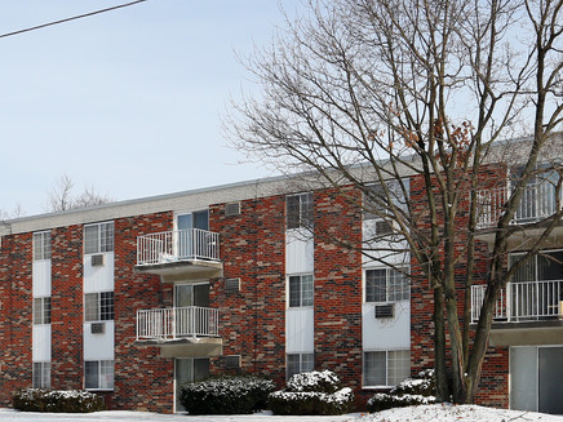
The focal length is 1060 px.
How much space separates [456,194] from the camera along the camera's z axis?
2412 centimetres

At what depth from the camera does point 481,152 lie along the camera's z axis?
2457 centimetres

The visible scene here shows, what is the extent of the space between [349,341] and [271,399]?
125 inches

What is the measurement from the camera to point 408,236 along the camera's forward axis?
77.8ft

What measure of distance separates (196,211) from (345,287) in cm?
676

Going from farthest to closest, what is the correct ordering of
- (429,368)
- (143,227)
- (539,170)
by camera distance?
(143,227), (429,368), (539,170)

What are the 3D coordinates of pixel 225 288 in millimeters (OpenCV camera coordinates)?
(-1951, 2693, 36780)

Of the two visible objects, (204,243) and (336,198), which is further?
(204,243)

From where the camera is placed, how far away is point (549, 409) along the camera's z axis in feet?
98.5

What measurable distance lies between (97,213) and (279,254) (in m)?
8.79

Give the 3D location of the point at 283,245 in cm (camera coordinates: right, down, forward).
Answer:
(6, 117, 3547)

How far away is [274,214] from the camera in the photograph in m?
35.8

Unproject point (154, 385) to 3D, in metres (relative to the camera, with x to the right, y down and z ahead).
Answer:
(-4.61, 6.32, 38.19)

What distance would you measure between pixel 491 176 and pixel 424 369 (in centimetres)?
632

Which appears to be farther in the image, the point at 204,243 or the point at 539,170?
the point at 204,243

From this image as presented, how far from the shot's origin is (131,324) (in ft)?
128

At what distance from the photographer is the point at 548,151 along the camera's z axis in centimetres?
2819

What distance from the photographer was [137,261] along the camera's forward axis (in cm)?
3848

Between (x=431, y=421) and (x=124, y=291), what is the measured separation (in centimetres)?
1953

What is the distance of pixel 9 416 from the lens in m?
33.9

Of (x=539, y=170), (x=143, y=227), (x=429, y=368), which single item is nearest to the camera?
(x=539, y=170)

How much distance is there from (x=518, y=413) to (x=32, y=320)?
24639 millimetres

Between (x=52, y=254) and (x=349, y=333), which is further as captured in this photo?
(x=52, y=254)
